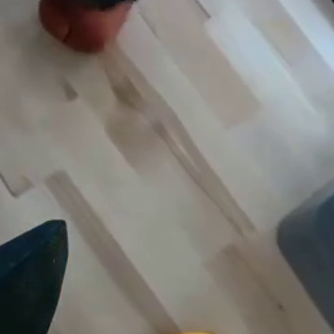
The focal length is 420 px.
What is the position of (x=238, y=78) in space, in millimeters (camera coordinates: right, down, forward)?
(65, -81, 389)

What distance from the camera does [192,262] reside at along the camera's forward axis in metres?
0.34

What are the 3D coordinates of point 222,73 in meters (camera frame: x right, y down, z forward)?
(0.051, -0.085, 0.387)

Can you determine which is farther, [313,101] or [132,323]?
[313,101]

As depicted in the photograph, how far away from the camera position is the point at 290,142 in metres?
0.38

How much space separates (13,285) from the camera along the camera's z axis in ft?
0.26

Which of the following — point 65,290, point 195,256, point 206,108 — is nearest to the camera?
point 65,290

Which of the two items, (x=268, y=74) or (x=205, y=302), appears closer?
(x=205, y=302)

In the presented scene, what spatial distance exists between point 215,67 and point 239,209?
131 millimetres

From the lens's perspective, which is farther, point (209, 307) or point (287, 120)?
point (287, 120)

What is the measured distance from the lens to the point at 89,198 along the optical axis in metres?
0.34

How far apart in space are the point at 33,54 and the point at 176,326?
0.25 meters

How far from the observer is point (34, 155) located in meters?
0.34

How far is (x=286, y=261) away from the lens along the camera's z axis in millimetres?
356

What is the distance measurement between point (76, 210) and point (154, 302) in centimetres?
9.3

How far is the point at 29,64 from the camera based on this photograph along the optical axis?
1.165ft

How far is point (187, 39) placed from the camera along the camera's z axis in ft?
1.27

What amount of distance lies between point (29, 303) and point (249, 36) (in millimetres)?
366

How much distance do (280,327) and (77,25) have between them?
0.29 metres

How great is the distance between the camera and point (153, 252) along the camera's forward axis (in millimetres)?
337

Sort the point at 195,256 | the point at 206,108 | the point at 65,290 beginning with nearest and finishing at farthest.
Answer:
the point at 65,290, the point at 195,256, the point at 206,108

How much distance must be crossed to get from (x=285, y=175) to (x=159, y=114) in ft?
0.40

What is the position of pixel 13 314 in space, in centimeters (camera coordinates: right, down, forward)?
(-2.9, 2.8, 8.1)
